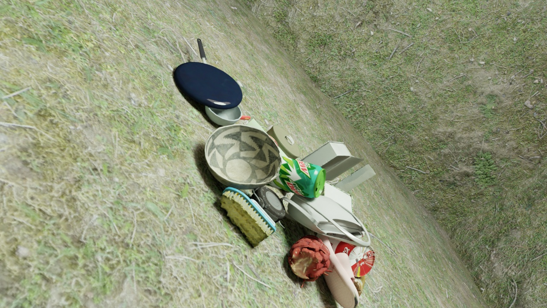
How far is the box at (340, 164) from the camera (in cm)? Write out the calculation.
Edges: (319, 148), (360, 184)
True size across the view ≈ 20.0 cm
Size in the image = √((360 - 319)² + (184 - 148)²) = 55 px
Focal length ≈ 390 px
Depth = focal length · true size / size in the image = 390 · 20.0 / 55 = 141.8 cm
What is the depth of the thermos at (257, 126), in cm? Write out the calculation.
Edges: (255, 119), (250, 196)
True size across the view ≈ 21.9 cm
Size in the image = √((255 - 250)² + (196 - 119)²) = 77 px
Depth = focal length · true size / size in the image = 390 · 21.9 / 77 = 110.9 cm
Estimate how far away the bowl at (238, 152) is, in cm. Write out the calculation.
Edges: (204, 156), (280, 157)
True size across the view ≈ 17.6 cm
Size in the image = √((280 - 204)² + (157 - 156)²) = 76 px
Depth = focal length · true size / size in the image = 390 · 17.6 / 76 = 90.3 cm
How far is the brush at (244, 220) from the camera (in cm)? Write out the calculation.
Edges: (224, 189), (266, 238)
True size across the view ≈ 13.6 cm
Size in the image = √((266 - 224)² + (238 - 189)²) = 65 px
Depth = focal length · true size / size in the image = 390 · 13.6 / 65 = 81.6 cm
